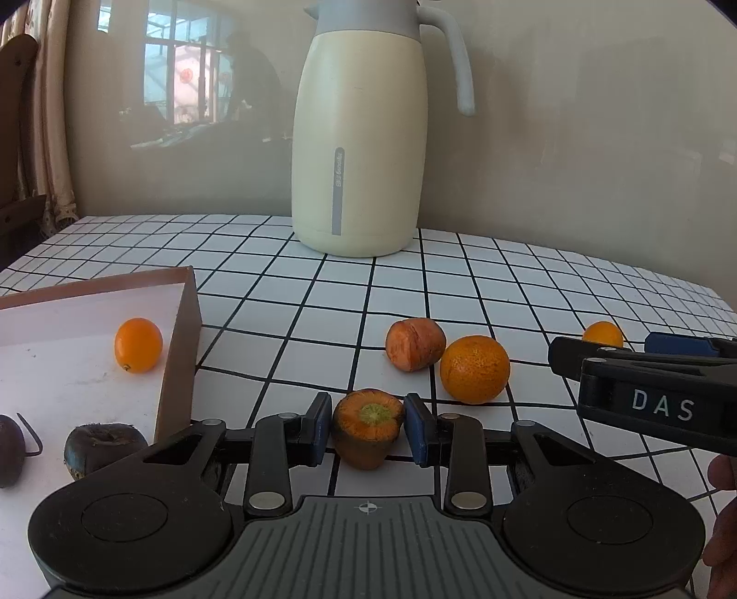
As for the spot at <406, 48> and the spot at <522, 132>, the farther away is the spot at <522, 132>.
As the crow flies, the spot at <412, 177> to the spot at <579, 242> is 28.6 cm.
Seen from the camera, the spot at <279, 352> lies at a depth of 21.0 cm.
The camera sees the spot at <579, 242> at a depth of 41.9 cm.
